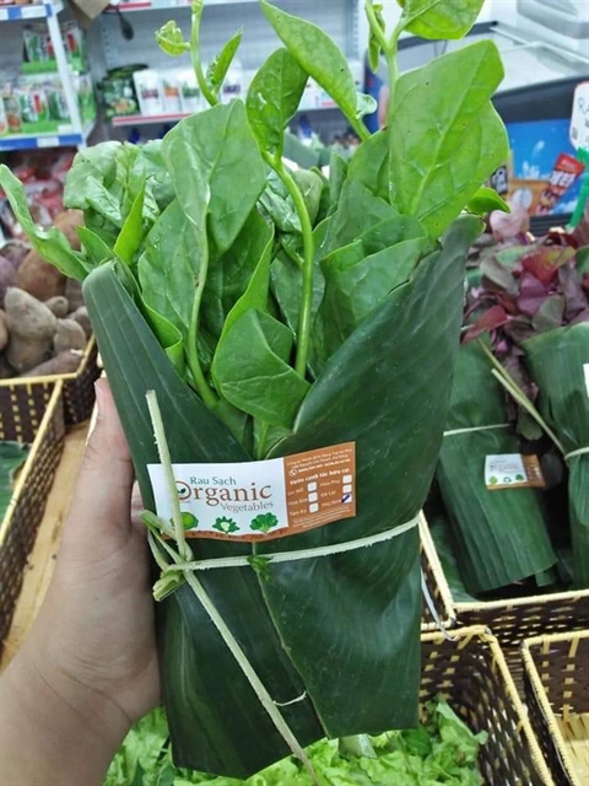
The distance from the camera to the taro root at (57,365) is 1.57 meters.
